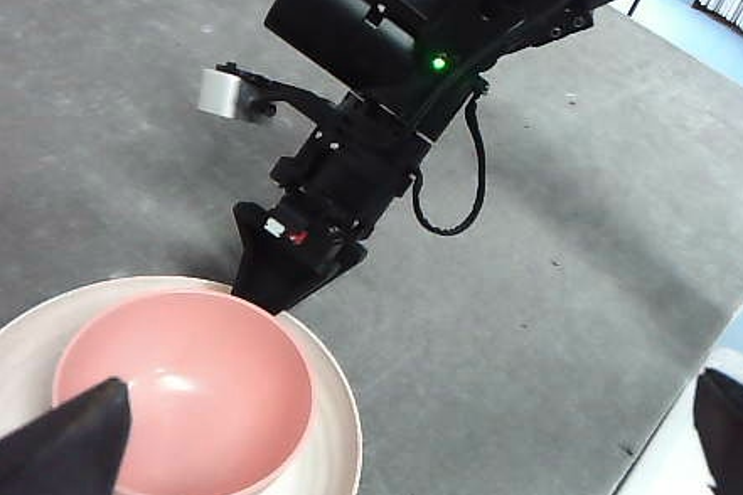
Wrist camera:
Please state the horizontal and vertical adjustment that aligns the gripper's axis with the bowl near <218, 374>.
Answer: left by 10.8 centimetres, then down by 15.7 centimetres
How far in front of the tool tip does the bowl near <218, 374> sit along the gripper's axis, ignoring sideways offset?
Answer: 25.3 centimetres
